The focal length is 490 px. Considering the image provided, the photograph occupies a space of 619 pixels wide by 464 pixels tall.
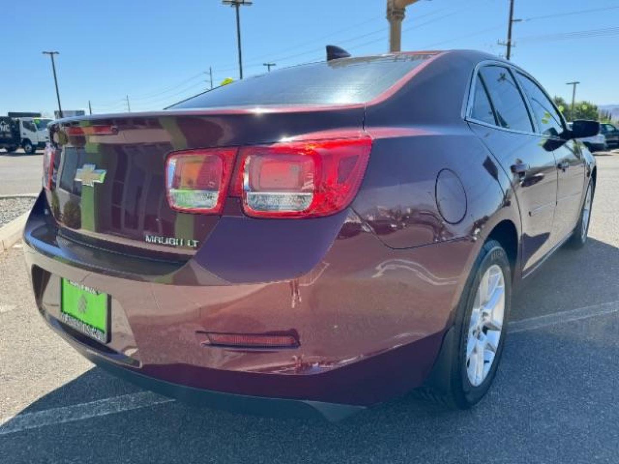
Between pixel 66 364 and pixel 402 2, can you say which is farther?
pixel 402 2

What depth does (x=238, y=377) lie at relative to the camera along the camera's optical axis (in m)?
1.46

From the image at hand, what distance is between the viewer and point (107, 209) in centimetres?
168

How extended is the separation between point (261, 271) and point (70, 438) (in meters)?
1.27

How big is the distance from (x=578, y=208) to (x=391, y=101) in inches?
109

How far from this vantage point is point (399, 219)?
1.53 m

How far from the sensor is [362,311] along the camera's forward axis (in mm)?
1465

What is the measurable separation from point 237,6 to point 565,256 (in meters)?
32.6

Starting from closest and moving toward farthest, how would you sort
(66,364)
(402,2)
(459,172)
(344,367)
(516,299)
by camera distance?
(344,367) → (459,172) → (66,364) → (516,299) → (402,2)

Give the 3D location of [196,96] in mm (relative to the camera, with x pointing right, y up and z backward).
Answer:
(-639, 763, -2783)

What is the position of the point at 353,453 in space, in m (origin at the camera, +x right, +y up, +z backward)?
(0.17, -0.84, -1.87)

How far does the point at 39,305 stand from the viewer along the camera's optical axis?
2100mm

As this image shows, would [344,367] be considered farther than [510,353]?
No

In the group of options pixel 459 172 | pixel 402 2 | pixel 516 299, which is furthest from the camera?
pixel 402 2

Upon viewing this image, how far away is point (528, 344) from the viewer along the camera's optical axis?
2.72 m

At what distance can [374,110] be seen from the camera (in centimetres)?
169

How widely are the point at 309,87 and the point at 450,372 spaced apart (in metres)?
1.32

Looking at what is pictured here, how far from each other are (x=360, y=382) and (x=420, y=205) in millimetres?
594

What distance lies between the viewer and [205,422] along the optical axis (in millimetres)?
2080

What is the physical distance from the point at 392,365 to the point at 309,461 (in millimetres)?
548

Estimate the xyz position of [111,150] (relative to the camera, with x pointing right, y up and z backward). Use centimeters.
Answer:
(-68, 28, -169)

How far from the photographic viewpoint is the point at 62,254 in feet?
5.86

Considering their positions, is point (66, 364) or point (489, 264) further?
point (66, 364)
